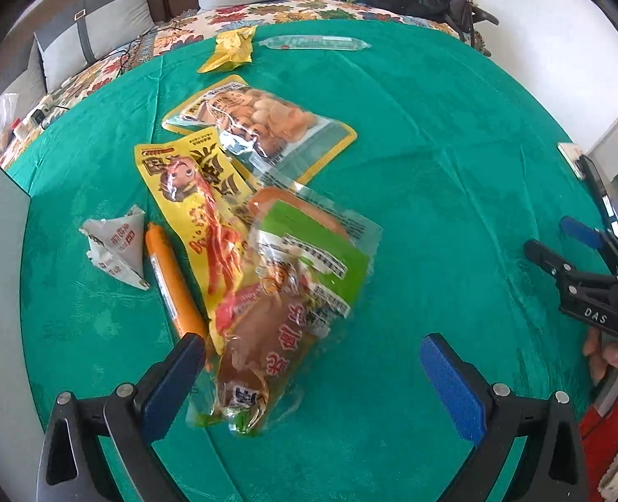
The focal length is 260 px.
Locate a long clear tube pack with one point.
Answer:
[316,43]

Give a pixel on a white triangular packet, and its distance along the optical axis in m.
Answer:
[119, 246], 0.123 m

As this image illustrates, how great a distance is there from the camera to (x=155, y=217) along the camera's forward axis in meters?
0.167

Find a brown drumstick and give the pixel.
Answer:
(266, 349)

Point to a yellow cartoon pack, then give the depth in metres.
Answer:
(192, 208), 0.154 metres

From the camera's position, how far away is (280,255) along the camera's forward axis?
12.7cm

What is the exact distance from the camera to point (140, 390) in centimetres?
6.1

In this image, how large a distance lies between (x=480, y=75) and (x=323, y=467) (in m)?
0.583

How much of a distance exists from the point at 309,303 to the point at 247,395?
5.3 centimetres

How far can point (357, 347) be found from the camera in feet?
0.460

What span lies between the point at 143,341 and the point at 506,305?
0.870 feet

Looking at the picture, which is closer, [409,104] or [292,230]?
[292,230]

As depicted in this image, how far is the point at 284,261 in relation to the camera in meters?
0.126

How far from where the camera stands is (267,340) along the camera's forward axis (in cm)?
10.8

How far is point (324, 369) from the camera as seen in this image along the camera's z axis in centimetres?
13.5

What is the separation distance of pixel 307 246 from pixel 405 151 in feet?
0.458

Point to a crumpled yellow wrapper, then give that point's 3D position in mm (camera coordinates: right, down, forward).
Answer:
(229,49), at (-106, -270, 248)

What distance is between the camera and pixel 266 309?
0.114 meters

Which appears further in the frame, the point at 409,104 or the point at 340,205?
the point at 409,104

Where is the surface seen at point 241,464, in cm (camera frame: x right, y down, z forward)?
(-4.1, 12.8, 10.9)

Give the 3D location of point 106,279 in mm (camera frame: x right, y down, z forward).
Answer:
(-156, 20, 149)

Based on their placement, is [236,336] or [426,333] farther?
[426,333]

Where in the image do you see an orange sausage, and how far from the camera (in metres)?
(171,283), 0.133 metres
